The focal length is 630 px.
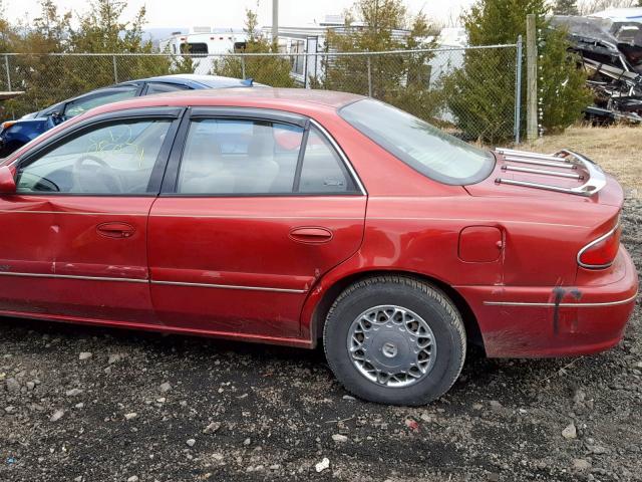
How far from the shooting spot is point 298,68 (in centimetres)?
1511

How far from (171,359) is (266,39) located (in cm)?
1236

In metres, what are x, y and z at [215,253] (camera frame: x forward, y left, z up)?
(3.27, 0.55, -0.07)

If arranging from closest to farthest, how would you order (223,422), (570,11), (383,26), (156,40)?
(223,422) → (383,26) → (156,40) → (570,11)

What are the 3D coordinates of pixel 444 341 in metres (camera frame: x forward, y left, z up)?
(3.05, -0.60, -0.49)

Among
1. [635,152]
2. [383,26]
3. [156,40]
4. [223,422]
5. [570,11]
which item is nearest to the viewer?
[223,422]

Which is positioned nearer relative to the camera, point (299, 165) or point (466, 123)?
point (299, 165)

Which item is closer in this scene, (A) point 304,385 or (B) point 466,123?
(A) point 304,385

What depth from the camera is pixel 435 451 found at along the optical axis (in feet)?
9.32

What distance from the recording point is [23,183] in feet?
12.2

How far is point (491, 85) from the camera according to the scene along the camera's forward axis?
11.2 meters

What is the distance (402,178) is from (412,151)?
0.30 m

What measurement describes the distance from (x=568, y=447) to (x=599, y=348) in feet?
1.64

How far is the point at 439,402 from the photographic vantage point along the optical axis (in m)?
3.25

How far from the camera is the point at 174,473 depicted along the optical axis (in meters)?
2.72

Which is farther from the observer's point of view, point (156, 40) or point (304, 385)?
point (156, 40)

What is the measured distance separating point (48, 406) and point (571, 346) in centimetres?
265

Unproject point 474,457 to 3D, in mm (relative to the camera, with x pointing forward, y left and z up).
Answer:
(2797, -685, -962)

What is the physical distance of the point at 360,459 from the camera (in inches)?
110

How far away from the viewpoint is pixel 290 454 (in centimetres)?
284

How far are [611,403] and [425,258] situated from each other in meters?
1.26

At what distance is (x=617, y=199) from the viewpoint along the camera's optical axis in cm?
307

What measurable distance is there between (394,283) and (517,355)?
0.70 m
